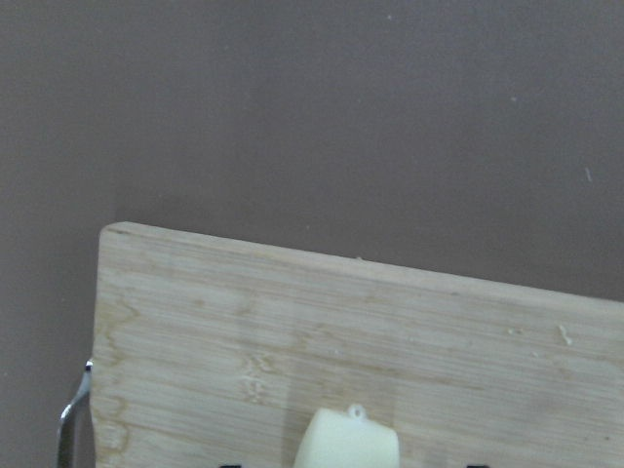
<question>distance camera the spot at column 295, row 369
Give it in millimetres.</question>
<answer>179 mm.</answer>
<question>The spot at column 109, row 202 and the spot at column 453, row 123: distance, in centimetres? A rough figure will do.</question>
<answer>15 cm.</answer>
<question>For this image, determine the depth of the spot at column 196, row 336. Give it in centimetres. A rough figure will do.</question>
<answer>18 cm.</answer>
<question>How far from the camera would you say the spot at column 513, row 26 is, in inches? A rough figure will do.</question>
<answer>7 in.</answer>
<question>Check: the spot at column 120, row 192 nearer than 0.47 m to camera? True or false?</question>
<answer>True.</answer>
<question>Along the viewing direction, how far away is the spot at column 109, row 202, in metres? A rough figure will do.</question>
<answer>0.20 m.</answer>
